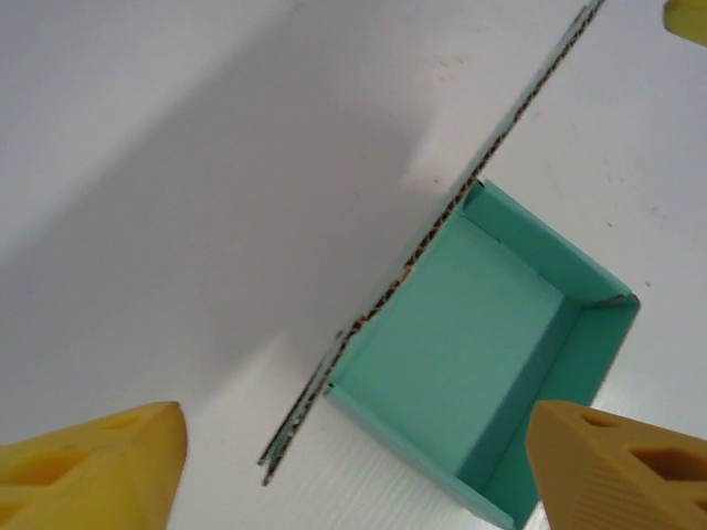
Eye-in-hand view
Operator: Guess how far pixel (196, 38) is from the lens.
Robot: It's roughly 29.5 centimeters from the lens.
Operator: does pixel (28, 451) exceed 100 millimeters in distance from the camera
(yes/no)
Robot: no
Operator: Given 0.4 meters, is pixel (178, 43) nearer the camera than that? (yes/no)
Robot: yes
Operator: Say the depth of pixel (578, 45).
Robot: Maybe 34.9 centimeters.
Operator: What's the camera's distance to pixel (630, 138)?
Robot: I'd estimate 32.8 centimeters.
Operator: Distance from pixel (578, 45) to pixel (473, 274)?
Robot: Looks like 22.7 centimeters.
